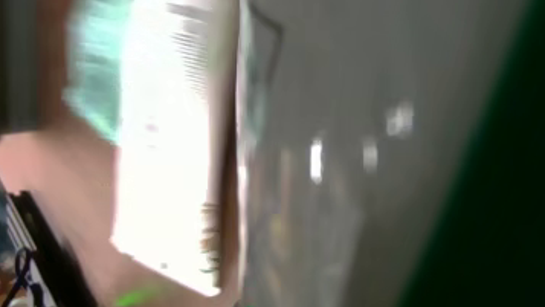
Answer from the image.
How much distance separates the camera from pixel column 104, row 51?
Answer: 0.277 m or so.
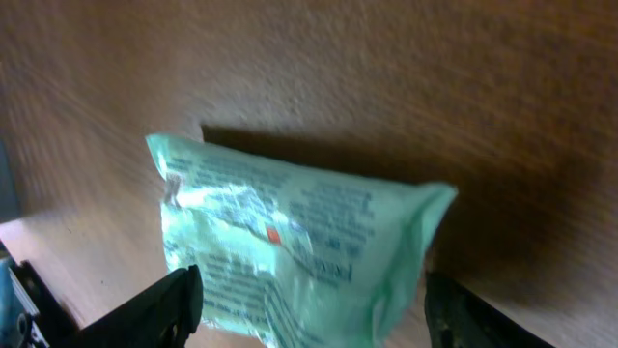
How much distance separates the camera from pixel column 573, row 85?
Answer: 0.069 m or so.
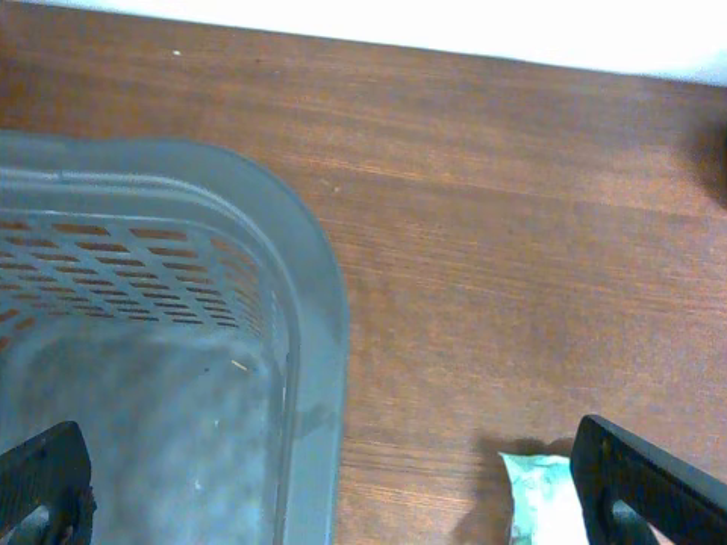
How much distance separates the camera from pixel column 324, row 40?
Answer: 0.521 m or so.
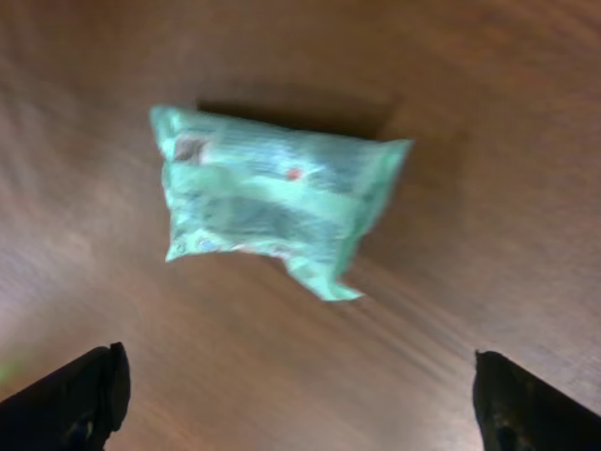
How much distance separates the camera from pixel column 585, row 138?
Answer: 0.173 m or so.
